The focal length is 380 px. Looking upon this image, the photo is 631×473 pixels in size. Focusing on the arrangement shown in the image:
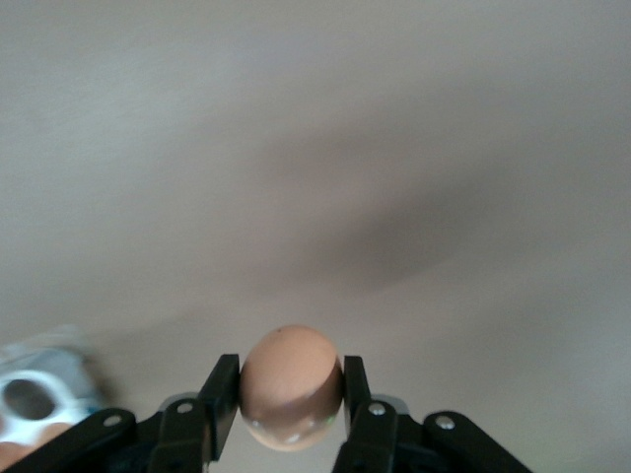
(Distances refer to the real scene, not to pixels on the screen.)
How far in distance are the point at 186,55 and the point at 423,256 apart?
22.6cm

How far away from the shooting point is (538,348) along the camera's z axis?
34.9 cm

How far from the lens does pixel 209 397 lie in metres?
0.12

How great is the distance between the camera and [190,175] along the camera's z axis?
0.27m

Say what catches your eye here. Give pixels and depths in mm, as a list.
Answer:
- egg (290, 387): 142 mm
- box (35, 393): 273 mm

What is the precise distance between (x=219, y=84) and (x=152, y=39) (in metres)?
0.05

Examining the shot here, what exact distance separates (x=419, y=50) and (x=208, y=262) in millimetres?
215

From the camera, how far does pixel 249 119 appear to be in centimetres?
26.3

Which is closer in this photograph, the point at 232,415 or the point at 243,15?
the point at 232,415

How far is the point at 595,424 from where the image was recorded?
15.19 inches

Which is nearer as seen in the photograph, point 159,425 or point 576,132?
point 159,425

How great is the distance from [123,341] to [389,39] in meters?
0.30

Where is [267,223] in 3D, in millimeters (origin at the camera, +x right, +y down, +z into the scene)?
(-38, -11, 287)

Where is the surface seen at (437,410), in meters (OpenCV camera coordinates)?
(0.113, 0.163, 0.359)

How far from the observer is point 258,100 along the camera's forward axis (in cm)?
26.0

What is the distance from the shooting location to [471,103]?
27.5 cm

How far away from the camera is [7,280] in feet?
0.92

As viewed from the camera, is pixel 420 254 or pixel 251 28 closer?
pixel 251 28
